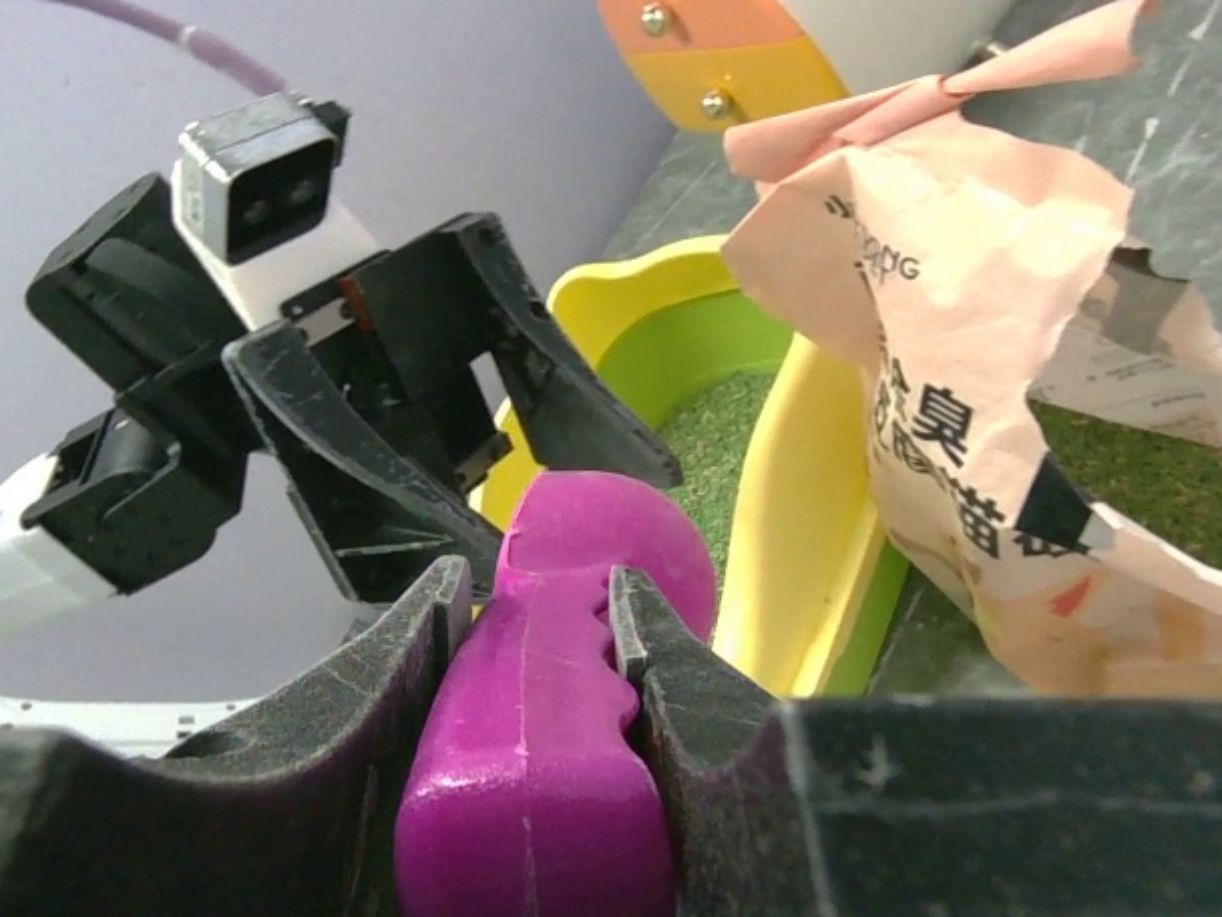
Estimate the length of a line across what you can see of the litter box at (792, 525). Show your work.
True size ≈ 28.4 cm
Opposite edges: (659, 250), (867, 679)
Size in the image = √((867 - 659)² + (679 - 250)²) = 477 px
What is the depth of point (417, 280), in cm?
31.0
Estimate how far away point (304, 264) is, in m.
0.29
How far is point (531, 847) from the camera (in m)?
0.07
